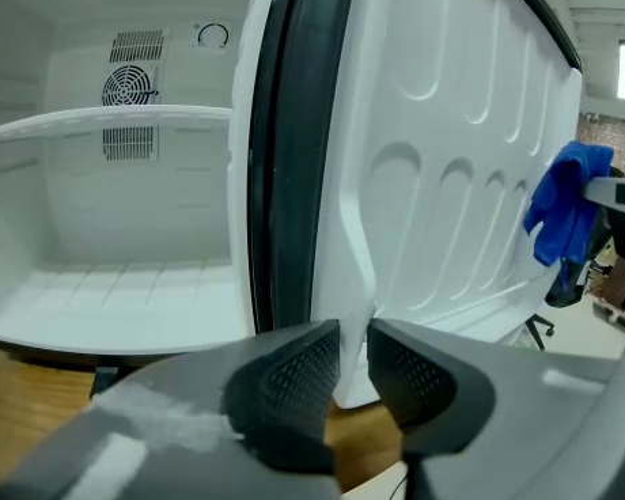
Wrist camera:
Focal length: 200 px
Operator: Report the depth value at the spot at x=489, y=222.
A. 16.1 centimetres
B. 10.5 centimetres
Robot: A.
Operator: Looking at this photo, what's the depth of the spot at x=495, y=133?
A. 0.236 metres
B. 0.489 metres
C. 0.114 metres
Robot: C.
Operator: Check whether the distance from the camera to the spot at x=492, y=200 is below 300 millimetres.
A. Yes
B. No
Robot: A.
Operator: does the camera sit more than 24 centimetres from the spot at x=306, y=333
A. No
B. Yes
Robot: A.
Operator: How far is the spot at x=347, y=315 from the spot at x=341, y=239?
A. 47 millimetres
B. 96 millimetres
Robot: A.
